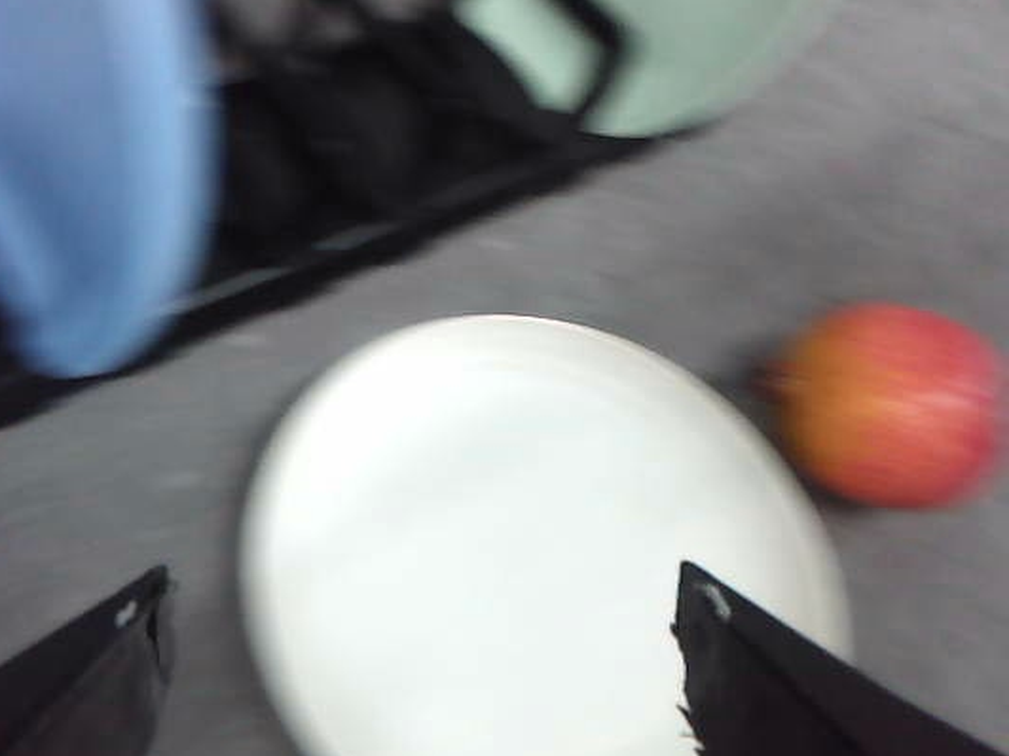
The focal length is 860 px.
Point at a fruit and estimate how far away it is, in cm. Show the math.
Location: (888, 387)
Endpoints: (881, 504), (887, 303)
Size in the image = √((887 − 881)² + (504 − 303)²) = 201 px
True size ≈ 7.7 cm
Depth = focal length × true size / size in the image = 860 × 7.7 / 201 = 32.9 cm
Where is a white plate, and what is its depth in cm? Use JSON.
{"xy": [484, 499], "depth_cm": 33.5}
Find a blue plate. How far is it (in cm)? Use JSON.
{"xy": [46, 65], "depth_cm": 31.7}
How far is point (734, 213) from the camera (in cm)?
43.7
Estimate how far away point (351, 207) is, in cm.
37.0
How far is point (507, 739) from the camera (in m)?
0.29
